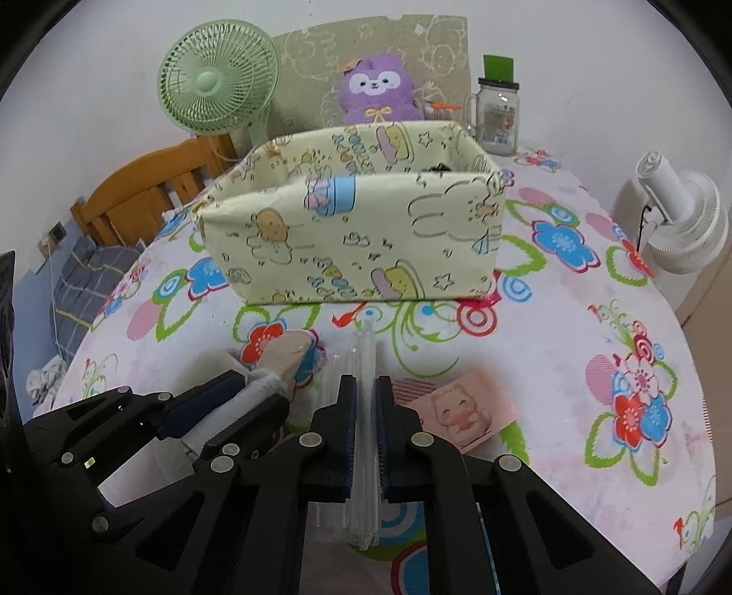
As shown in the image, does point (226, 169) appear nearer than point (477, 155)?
No

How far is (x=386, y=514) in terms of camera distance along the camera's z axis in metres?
0.12

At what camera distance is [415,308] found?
0.662ft

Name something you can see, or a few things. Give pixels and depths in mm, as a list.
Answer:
- fabric basket (366,238): 158 mm
- worktop (571,320): 172 mm

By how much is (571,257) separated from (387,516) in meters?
0.27

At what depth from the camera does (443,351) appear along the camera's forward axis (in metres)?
0.18

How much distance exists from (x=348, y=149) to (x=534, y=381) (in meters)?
0.26

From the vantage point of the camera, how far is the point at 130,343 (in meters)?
0.22

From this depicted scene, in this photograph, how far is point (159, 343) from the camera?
0.22 meters

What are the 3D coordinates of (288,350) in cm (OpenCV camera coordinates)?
(-4.2, 2.1, 15.2)

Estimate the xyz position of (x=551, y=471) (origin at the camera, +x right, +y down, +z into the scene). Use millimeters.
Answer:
(105, 88, 112)

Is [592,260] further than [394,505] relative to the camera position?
Yes

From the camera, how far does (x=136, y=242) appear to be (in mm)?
793

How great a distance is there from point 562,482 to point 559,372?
72 mm

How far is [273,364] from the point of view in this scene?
0.14m

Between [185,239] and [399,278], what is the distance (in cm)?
33.7

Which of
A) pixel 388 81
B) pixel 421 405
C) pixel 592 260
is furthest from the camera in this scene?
pixel 388 81

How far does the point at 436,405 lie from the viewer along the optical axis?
0.472ft
